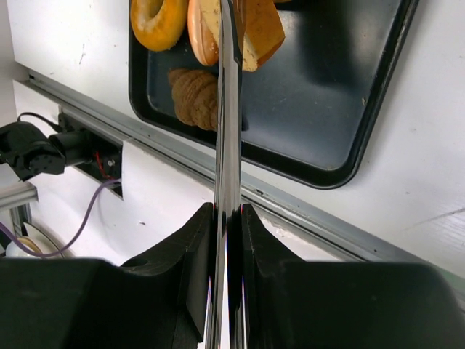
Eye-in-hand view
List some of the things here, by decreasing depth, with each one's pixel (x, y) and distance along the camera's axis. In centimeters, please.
yellow bagel: [158, 25], 34.4 cm
brown croissant: [194, 93], 33.5 cm
black baking tray: [310, 112], 31.2 cm
hot dog bun: [203, 44], 31.1 cm

